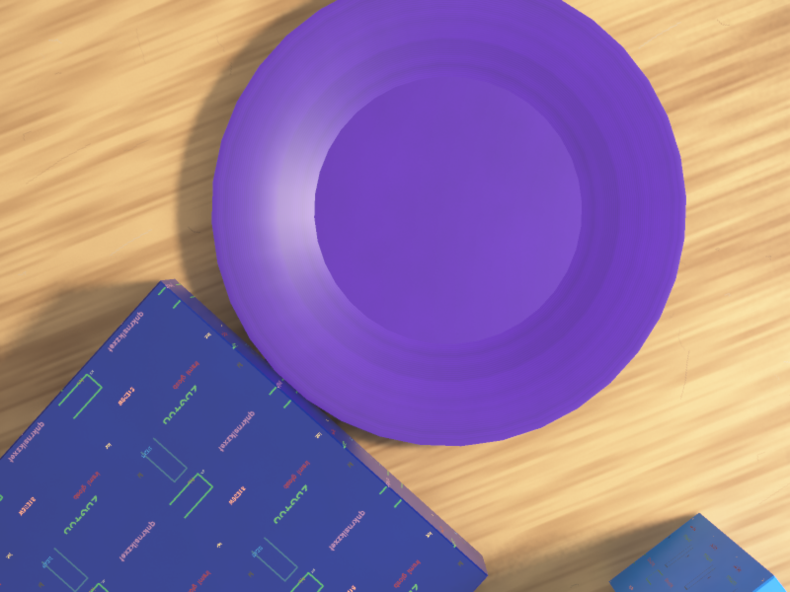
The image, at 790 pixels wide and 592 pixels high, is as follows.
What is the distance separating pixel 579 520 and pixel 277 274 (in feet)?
0.65

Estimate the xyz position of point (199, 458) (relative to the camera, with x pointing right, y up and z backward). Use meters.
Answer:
(-0.093, -0.077, -0.796)

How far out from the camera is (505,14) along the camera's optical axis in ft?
2.73

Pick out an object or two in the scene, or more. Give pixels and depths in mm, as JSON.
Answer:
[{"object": "plate", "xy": [448, 214], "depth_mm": 844}]

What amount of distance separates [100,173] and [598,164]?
0.827 ft

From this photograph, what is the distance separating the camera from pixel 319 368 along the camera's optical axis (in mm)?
834

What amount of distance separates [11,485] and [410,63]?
28.5 cm

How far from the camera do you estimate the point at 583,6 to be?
2.775ft

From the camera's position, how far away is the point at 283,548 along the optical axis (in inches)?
31.39

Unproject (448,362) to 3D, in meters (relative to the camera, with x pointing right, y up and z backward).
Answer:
(0.027, -0.034, -0.843)

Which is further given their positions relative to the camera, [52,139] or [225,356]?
[52,139]

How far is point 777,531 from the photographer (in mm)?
853

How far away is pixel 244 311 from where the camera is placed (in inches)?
32.68

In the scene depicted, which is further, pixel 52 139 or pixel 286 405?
pixel 52 139

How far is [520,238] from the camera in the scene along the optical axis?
0.84 metres

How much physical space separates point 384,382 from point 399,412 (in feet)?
0.06

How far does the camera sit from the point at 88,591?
79.8cm
